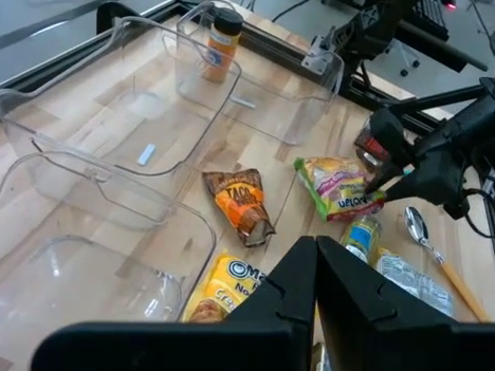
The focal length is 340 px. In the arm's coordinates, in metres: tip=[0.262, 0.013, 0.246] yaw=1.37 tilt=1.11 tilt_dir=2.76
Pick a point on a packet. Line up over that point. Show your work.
Packet: pixel (236, 189)
Where the gripper would land: below the picture
Gap right in the picture ~ 0.010 m
Gap up in the picture ~ 0.241 m
Picture right, in the arm's axes = (cos(yaw), sin(yaw)) = (cos(1.37), sin(1.37)) = (0.199, 0.980)
Picture up, in the arm's axes = (-sin(yaw), cos(yaw)) = (-0.980, 0.199)
Move = gap right * picture right + gap up * picture up = 0.010 * (0.199, 0.980) + 0.241 * (-0.980, 0.199) = (-0.234, 0.058) m
Goal = tip + move = (0.262, 0.013) + (-0.234, 0.058) = (0.028, 0.071) m
Length of the move = sqrt((-0.234)**2 + 0.058**2) = 0.241 m
Lined up before the move (within 0.02 m)? 0.241 >= 0.02, so no
